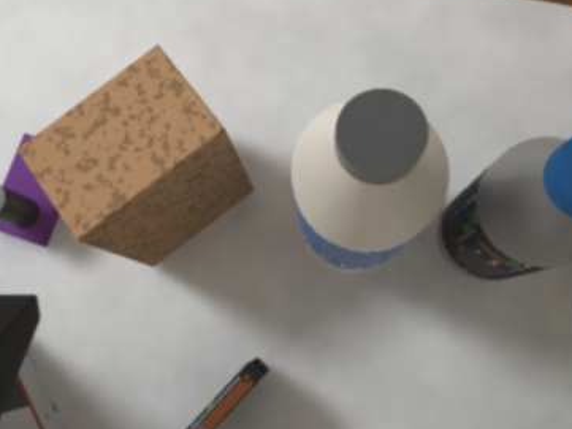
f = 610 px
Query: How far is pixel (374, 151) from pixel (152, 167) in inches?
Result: approx. 4 inches
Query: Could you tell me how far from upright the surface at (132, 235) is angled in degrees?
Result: approx. 0°
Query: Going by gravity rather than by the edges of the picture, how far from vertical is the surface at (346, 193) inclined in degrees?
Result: approx. 29°
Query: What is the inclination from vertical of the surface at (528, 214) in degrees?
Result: approx. 24°
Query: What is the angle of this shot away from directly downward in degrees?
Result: approx. 10°
